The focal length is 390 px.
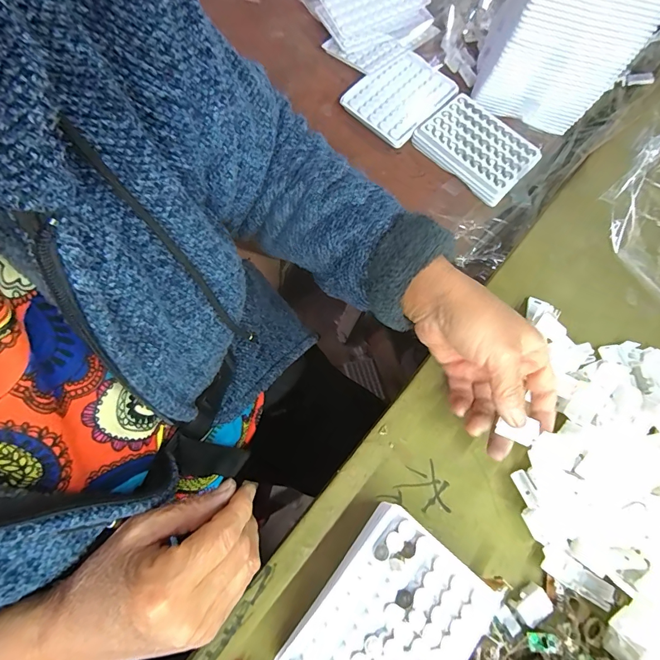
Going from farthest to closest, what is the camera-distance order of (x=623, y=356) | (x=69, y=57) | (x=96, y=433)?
1. (x=623, y=356)
2. (x=96, y=433)
3. (x=69, y=57)

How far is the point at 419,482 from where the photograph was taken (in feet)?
1.043

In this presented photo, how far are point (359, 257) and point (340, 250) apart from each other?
0.018 meters

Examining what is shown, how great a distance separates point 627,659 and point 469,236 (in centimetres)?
37.8

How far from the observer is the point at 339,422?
507mm

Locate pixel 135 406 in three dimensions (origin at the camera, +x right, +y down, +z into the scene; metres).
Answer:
(-0.126, 0.049, 0.255)

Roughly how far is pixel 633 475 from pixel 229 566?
300 millimetres

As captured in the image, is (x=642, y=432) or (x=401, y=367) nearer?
(x=642, y=432)

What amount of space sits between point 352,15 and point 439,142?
0.208 metres

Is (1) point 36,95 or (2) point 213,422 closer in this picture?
(1) point 36,95

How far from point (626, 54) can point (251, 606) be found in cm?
60.6

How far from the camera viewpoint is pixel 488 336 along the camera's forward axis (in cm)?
26.4

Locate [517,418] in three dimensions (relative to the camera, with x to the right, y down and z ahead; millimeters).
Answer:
(133, 62, 278)

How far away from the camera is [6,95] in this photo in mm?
129

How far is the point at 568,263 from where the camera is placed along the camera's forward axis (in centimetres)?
39.9

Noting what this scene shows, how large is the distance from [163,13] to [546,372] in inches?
12.47

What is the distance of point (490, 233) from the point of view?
1.454ft

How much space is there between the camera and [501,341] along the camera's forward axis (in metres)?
0.265

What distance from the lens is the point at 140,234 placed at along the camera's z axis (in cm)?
21.7

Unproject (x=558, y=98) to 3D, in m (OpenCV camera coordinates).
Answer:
(0.264, -0.267, 0.455)

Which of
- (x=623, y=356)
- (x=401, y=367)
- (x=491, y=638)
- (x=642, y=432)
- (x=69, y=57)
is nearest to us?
(x=69, y=57)

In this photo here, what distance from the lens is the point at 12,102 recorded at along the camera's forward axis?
0.131 meters

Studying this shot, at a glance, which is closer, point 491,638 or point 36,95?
point 36,95
